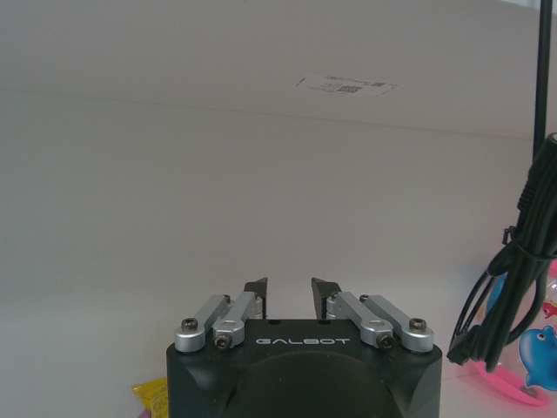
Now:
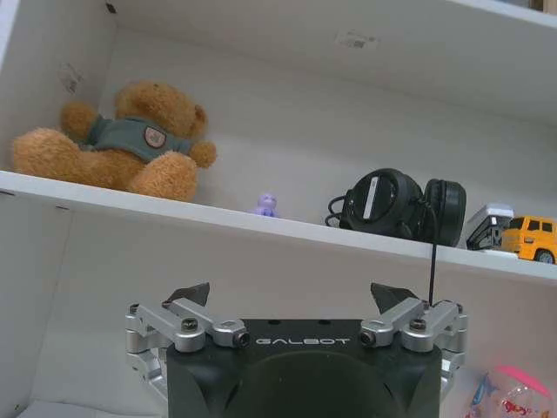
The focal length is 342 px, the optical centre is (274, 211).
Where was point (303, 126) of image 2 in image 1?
out of view
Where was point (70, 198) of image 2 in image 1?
out of view
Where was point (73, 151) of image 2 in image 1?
out of view
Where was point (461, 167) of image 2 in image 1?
out of view
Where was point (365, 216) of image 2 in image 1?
out of view
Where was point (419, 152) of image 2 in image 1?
out of view
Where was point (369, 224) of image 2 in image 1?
out of view
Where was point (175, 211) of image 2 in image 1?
out of view
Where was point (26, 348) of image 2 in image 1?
out of view
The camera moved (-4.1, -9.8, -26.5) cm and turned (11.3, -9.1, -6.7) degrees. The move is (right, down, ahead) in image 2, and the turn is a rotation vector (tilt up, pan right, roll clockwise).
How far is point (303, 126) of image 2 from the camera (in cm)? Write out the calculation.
In image 1: out of view, so can't triangulate
Depth by eye ≈ 64.3 cm
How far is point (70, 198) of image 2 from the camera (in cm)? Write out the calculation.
In image 1: out of view, so can't triangulate
Depth by eye ≈ 35.0 cm
